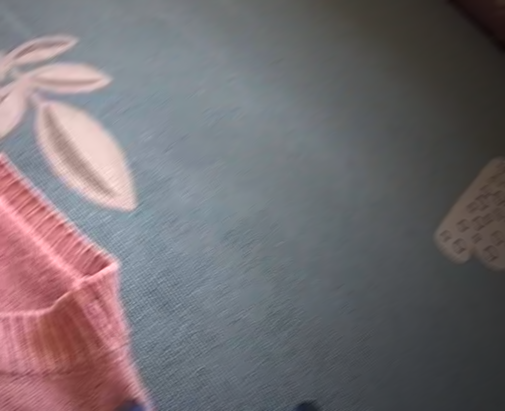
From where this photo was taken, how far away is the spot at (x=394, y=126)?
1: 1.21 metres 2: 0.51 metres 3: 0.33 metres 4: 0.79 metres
3
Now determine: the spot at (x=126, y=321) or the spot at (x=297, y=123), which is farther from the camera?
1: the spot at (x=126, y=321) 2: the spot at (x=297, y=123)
2
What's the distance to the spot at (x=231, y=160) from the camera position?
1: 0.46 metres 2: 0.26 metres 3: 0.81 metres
2
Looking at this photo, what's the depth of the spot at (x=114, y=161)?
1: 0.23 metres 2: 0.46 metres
1
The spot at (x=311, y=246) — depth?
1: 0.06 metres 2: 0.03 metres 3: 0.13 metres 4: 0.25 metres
4
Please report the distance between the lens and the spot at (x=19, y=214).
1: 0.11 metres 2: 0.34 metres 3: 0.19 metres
3
